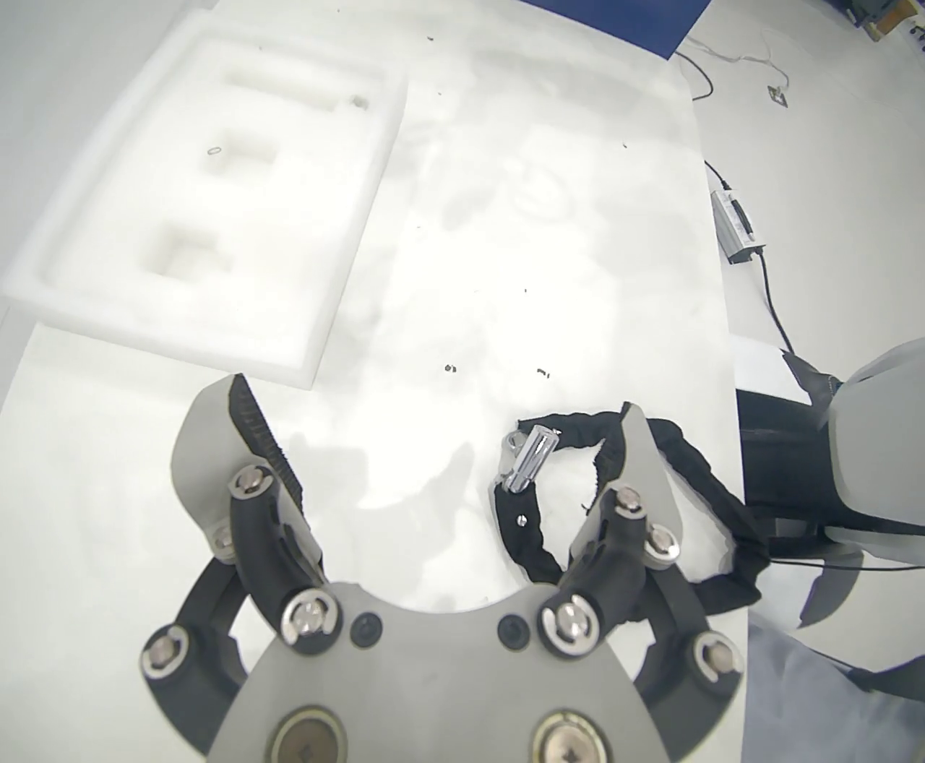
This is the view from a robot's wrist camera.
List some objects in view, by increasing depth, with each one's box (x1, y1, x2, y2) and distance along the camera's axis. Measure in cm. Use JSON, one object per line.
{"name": "small metal screw", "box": [556, 602, 590, 642], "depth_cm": 5.8}
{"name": "small metal screw", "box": [291, 600, 327, 636], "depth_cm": 5.8}
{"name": "small metal screw", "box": [704, 642, 735, 674], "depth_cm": 6.2}
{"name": "small metal screw", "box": [147, 634, 179, 670], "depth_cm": 6.4}
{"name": "small metal screw", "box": [236, 467, 264, 493], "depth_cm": 8.2}
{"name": "small metal screw", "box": [616, 486, 642, 513], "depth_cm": 8.5}
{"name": "white foam tray", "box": [4, 12, 407, 388], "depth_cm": 23.8}
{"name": "silver power adapter", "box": [711, 190, 764, 264], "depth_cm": 118.4}

